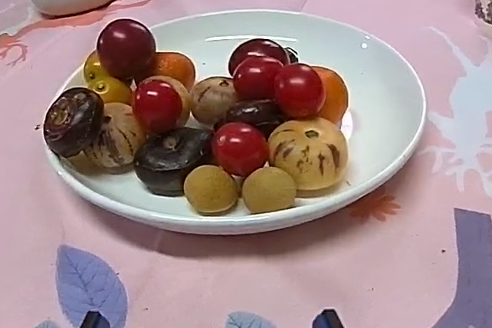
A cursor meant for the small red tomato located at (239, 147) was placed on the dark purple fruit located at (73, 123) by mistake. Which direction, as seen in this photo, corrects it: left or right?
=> right
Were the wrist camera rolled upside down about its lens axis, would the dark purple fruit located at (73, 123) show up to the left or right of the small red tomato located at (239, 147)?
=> right
